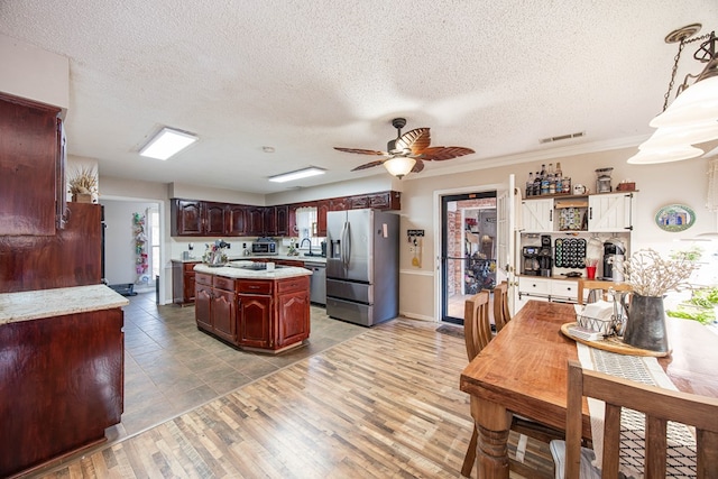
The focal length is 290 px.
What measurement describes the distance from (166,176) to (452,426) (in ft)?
18.7

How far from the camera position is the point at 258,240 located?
7031mm

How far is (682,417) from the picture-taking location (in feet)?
1.97

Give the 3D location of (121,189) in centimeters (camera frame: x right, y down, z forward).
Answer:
(-437, -93, 525)

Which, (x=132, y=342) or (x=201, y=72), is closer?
(x=201, y=72)

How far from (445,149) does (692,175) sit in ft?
8.54

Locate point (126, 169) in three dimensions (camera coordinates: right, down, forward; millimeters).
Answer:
(-3733, -1115, 4578)

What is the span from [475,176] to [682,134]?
2825mm

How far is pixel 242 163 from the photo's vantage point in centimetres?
420

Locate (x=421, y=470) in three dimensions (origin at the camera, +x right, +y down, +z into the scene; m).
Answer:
(0.36, 1.34, 1.66)

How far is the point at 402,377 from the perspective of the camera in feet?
8.99

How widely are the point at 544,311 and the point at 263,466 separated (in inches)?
87.5

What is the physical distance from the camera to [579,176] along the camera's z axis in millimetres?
3422

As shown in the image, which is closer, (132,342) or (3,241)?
(3,241)

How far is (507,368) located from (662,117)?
1286mm

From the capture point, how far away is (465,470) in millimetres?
1610

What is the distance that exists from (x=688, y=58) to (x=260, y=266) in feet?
14.3

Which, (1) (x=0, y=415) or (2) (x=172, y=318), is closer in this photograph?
(1) (x=0, y=415)

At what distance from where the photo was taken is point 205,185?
6.02 m

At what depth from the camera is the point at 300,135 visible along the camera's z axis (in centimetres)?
306

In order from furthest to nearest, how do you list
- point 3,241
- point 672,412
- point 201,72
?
point 3,241
point 201,72
point 672,412

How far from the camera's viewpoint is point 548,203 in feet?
11.5

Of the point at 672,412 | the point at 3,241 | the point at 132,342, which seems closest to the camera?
the point at 672,412
